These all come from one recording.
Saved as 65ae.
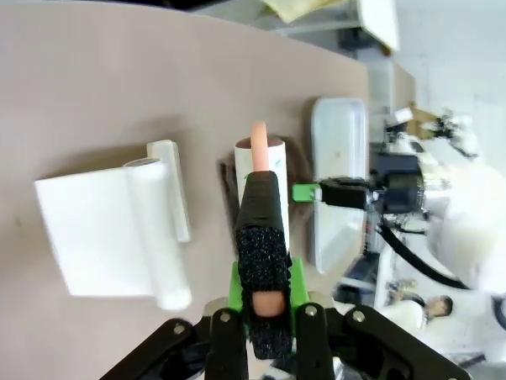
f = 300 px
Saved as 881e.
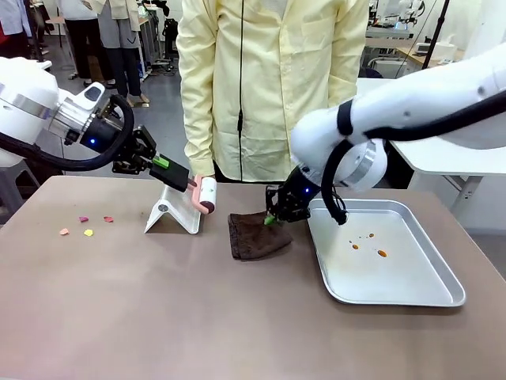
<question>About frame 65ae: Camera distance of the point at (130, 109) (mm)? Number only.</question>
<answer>254</answer>
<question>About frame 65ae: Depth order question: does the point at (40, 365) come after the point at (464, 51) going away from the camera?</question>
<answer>no</answer>
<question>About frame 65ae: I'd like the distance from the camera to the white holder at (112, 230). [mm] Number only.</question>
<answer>203</answer>
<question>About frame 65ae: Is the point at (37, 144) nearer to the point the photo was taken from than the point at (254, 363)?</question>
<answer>yes</answer>
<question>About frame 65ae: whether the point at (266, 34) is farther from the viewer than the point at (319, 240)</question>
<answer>no</answer>
